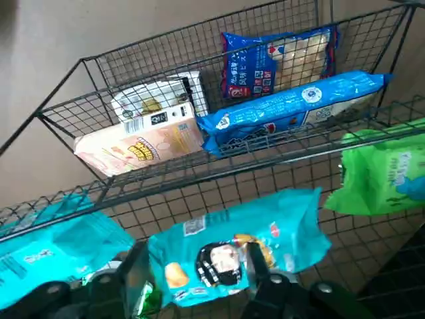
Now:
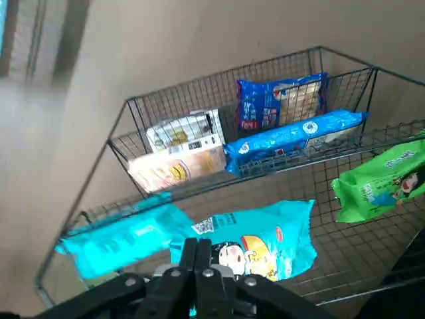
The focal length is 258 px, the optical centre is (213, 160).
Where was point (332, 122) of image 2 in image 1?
[341, 88]
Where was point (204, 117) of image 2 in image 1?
[179, 81]
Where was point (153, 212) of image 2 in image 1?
[51, 230]
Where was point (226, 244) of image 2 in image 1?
moved
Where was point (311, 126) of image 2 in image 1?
[313, 93]
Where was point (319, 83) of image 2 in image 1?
[326, 36]
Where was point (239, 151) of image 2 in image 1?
[217, 125]
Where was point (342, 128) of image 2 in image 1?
[355, 96]
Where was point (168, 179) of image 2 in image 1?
[130, 160]
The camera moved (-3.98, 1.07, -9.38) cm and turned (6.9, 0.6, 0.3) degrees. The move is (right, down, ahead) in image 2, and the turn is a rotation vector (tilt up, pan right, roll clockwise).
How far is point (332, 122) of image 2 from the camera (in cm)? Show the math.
In image 1: (341, 88)
Lens distortion: small
With the camera's turn undone = (341, 88) rotated by (-6.9, -0.6, -0.3) degrees = (334, 120)
Parallax in x = 334 - 332 = 2 px, too small to triangulate
Estimated depth ≈ 40.1 cm
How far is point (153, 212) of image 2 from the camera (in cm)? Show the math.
In image 1: (51, 230)
Lens distortion: small
With the camera's turn undone = (51, 230) rotated by (-6.9, -0.6, -0.3) degrees = (41, 266)
Parallax in x = 41 - 153 = -112 px
Pixels from centre = 41 - 213 = -172 px
Depth = (focal length * move right - pixels from centre * move ahead) / parallax = (258 * (-3.98) - (-172) * (-9.38)) / (-112) = (-1026.84 - 1613.36) / (-112) = -2640.2 / (-112) = 23.6 cm
